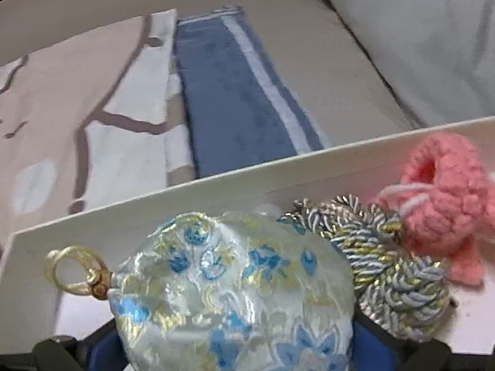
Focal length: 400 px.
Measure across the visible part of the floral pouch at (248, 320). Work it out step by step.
Physical size ≈ 6.8 cm
Endpoints: (114, 318), (352, 322)
Size in pixels = √((352 − 114)² + (322 − 318)²) = 238 px
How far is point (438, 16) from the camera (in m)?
0.257
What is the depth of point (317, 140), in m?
0.281
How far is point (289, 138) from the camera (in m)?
0.278
